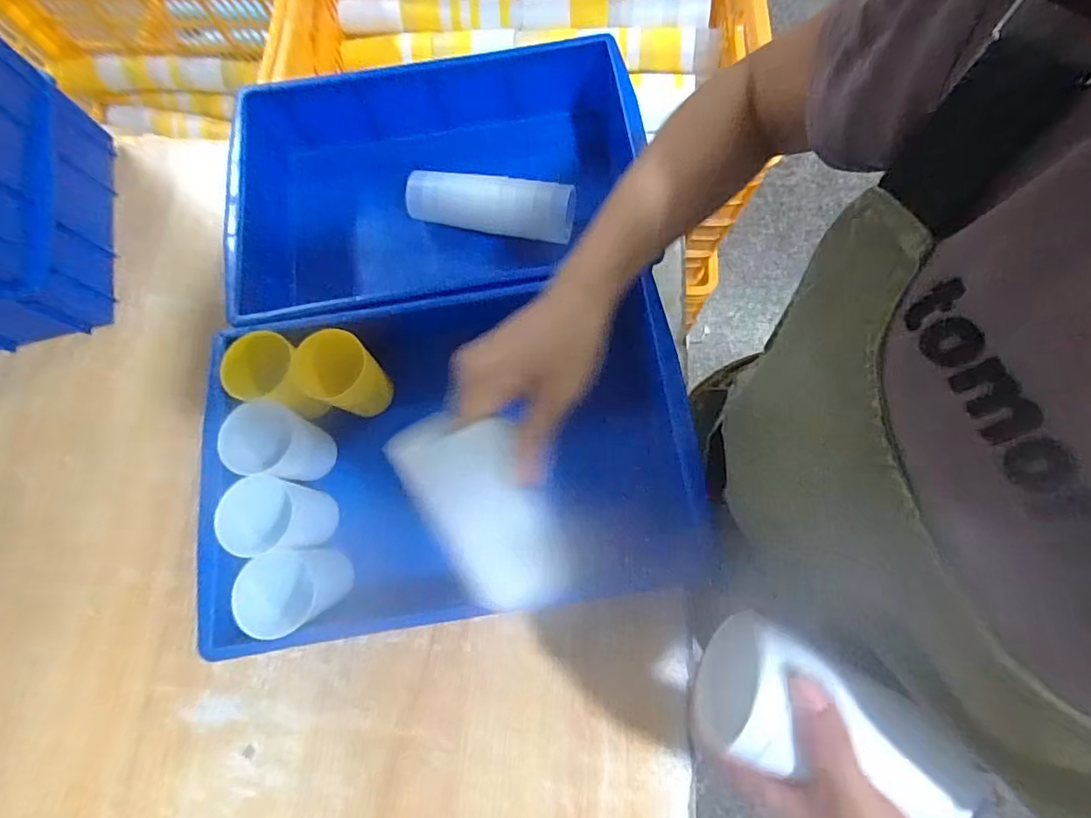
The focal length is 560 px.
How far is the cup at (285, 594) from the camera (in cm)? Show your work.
Edges: (233, 619), (350, 560)
Real size ≈ 10.9 cm
Apparent size = √((350 - 233)² + (619 - 560)²) = 131 px
Depth = focal length × real size / apparent size = 560 × 10.9 / 131 = 46.6 cm
